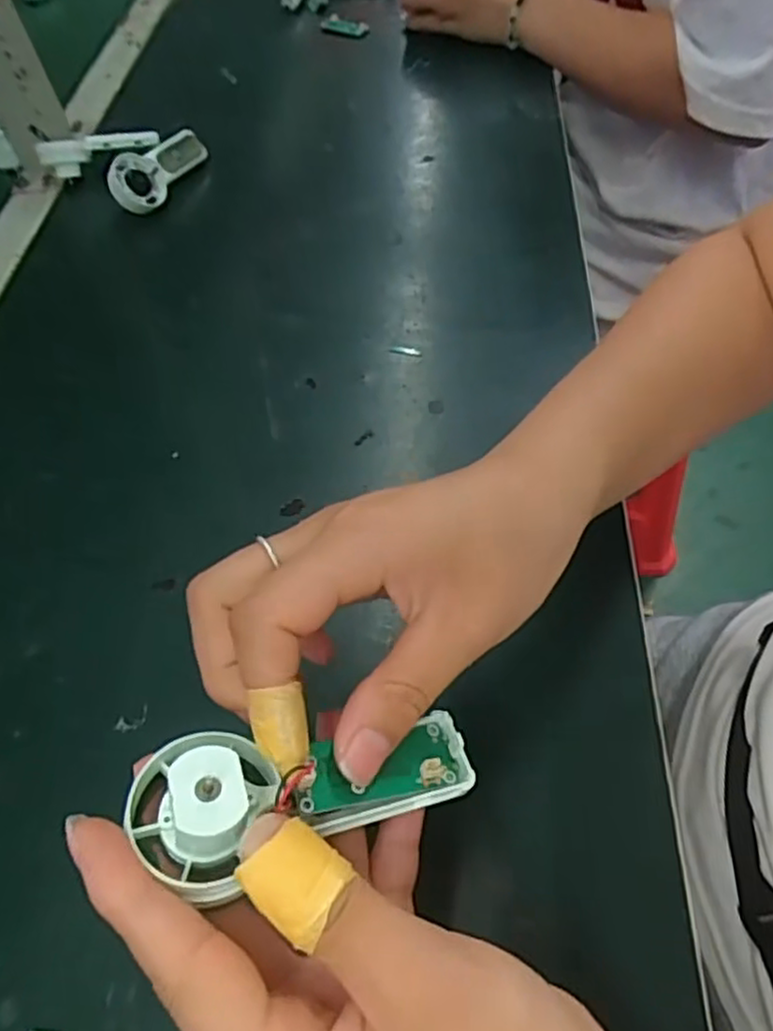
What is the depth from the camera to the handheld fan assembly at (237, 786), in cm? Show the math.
Edge pixels: (136, 852), (447, 712)
Actual size across the line of sight ≈ 8.9 cm
Size in the image = √((447 − 136)² + (852 − 712)²) = 341 px
Focal length ≈ 700 px
Distance from the camera = focal length × actual size / size in the image = 700 × 8.9 / 341 = 18.3 cm
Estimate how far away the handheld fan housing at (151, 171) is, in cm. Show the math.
Edge pixels: (191, 130), (117, 204)
Actual size across the line of sight ≈ 7.9 cm
Size in the image = √((191 − 117)² + (204 − 130)²) = 105 px
Distance from the camera = focal length × actual size / size in the image = 700 × 7.9 / 105 = 52.7 cm
